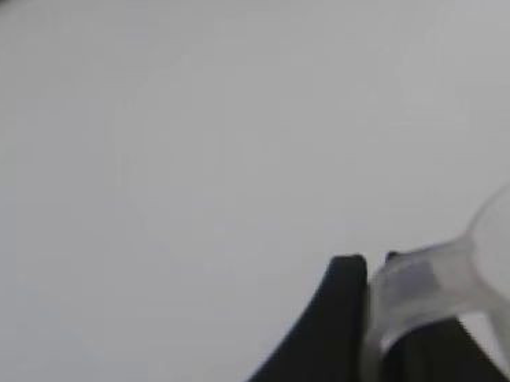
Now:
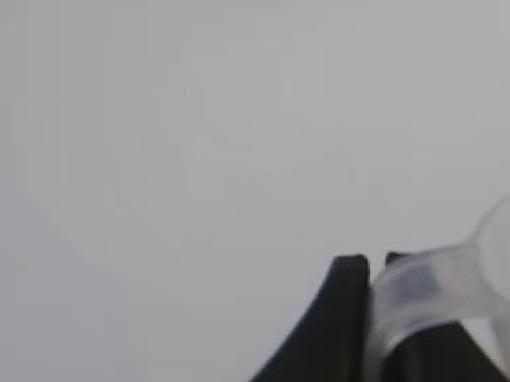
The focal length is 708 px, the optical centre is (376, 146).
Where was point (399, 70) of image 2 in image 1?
[409, 104]
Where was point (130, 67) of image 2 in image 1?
[160, 175]
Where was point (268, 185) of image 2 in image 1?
[314, 250]
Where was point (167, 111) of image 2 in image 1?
[204, 206]
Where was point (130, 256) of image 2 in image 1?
[204, 354]
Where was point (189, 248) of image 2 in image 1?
[256, 332]
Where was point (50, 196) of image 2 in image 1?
[117, 317]
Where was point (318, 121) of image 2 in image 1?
[346, 175]
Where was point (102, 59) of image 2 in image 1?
[133, 175]
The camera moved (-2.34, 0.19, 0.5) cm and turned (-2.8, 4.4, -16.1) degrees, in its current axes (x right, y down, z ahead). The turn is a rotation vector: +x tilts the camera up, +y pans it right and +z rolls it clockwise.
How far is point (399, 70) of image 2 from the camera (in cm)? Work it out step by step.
Match in image 1: (409, 104)
Lens distortion: small
Corrected for the turn = (409, 104) rotated by (2.8, -4.4, 16.1) degrees = (371, 73)
Shift in x = 371 - 399 = -28 px
Pixels from centre = 371 - 376 = -5 px
Depth = (focal length * move right - pixels from centre * move ahead) / shift = (708 * (-2.34) - (-5) * 0.5) / (-28) = (-1656.72 - (-2.5)) / (-28) = -1654.22 / (-28) = 59.1 cm
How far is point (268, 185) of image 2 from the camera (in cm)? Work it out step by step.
Match in image 1: (314, 250)
Lens distortion: small
Corrected for the turn = (314, 250) rotated by (2.8, -4.4, 16.1) degrees = (238, 187)
Shift in x = 238 - 268 = -30 px
Pixels from centre = 238 - 376 = -138 px
Depth = (focal length * move right - pixels from centre * move ahead) / shift = (708 * (-2.34) - (-138) * 0.5) / (-30) = (-1656.72 - (-69)) / (-30) = -1587.72 / (-30) = 52.9 cm
